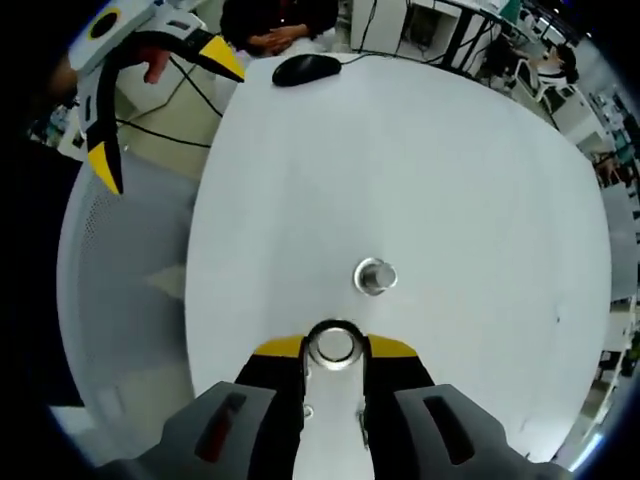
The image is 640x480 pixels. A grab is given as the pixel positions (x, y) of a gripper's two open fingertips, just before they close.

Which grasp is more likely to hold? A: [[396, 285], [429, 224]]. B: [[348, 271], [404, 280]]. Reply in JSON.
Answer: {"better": "B", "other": "finger_hits_object"}

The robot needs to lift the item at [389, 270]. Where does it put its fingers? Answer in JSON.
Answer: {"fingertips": [[375, 252], [378, 299]]}

